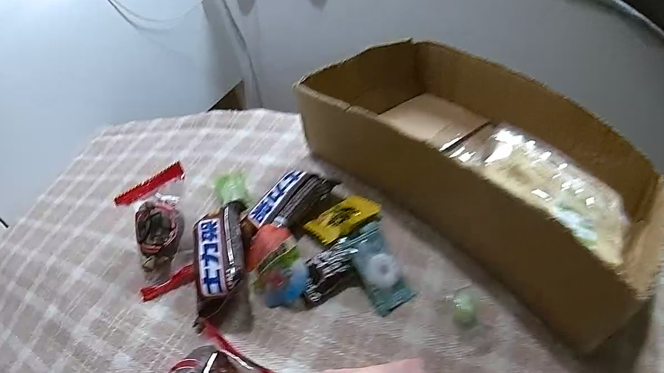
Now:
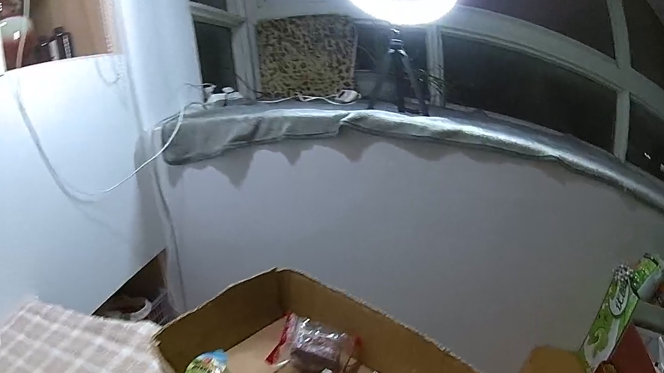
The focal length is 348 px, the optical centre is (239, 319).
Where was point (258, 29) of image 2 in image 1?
out of view
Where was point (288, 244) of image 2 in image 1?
hidden
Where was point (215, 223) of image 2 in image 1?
[299, 46]
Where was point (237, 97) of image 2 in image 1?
out of view
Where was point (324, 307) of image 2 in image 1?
[469, 80]
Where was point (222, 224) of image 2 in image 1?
[307, 46]
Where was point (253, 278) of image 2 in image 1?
[390, 45]
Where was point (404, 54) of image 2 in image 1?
out of view
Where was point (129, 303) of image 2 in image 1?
hidden
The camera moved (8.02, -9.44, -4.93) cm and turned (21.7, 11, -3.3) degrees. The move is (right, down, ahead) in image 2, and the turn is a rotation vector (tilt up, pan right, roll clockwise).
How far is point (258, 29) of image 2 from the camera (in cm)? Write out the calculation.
Same point in image 1: out of view, so can't triangulate
Depth by eye ≈ 96.2 cm
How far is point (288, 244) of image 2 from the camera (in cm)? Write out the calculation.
Same point in image 1: hidden, so can't triangulate
Depth by eye ≈ 73.3 cm
